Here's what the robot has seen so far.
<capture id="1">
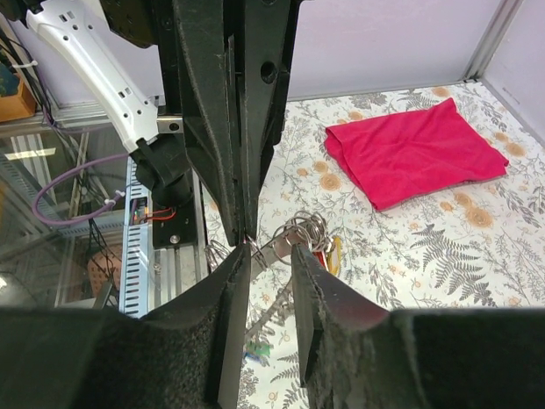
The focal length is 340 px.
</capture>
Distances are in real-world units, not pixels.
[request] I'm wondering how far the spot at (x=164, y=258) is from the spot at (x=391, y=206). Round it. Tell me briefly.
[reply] Straight line: 39 cm.
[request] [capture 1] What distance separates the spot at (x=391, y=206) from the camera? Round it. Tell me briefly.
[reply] It's about 60 cm away.
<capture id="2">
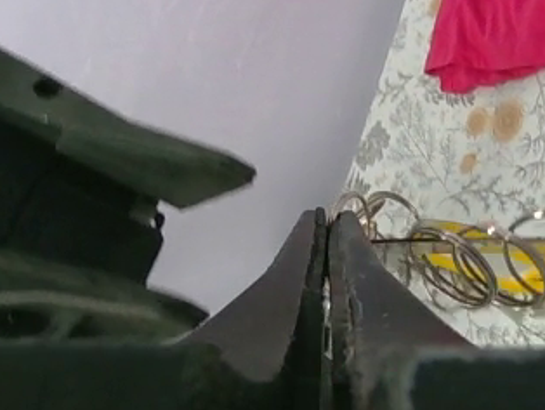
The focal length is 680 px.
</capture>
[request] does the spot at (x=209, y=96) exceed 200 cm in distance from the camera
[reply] no
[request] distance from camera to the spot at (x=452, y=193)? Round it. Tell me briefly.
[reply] That's 61 cm.
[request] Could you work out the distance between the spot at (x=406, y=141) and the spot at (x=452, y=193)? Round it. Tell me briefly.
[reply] Roughly 11 cm.
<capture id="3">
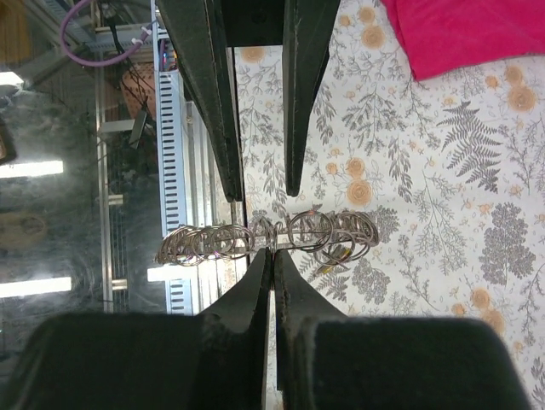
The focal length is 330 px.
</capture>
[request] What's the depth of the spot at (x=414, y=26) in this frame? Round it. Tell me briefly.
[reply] It's roughly 53 cm from the lens.
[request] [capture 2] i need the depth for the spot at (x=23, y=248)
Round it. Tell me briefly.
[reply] Close to 24 cm.
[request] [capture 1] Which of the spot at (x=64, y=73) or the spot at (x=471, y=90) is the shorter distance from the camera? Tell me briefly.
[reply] Closer: the spot at (x=64, y=73)
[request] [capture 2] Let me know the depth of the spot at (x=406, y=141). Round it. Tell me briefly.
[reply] 70 cm or so.
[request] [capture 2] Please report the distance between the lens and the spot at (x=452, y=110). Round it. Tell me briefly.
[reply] Approximately 64 cm.
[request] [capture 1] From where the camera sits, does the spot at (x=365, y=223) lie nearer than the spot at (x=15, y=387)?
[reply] no
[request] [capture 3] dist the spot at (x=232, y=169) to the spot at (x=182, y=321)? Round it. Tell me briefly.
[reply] It's about 10 cm.
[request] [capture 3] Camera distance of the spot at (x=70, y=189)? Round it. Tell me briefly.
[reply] The camera is 53 cm from the spot at (x=70, y=189).
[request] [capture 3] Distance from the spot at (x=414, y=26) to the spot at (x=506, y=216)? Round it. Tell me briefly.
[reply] Around 34 cm.
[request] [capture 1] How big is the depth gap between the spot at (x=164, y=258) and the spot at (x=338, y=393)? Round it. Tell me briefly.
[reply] That's about 47 cm.
